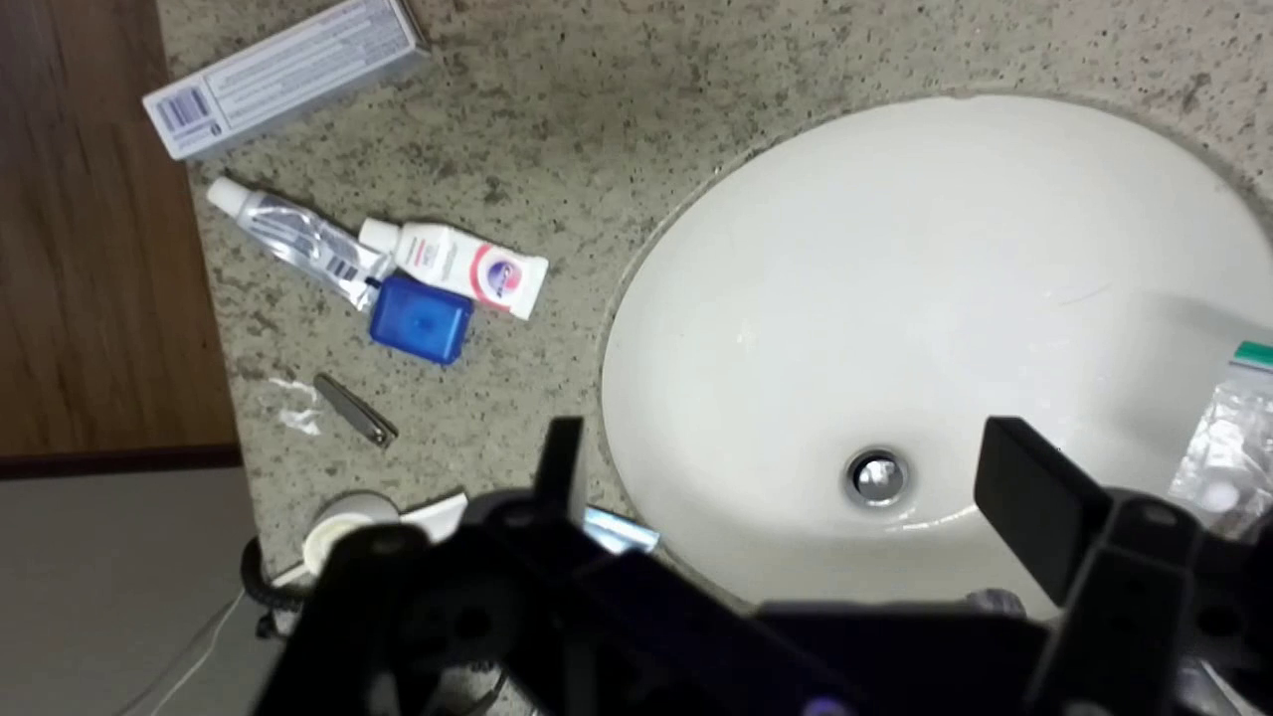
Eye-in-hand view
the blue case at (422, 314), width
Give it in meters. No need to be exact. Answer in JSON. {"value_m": 0.05}
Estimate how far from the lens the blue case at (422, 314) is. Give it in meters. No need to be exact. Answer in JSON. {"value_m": 0.41}
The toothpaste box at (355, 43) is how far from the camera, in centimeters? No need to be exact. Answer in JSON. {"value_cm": 37}
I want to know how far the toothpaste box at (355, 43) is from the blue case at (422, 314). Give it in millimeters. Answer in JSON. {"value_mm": 143}
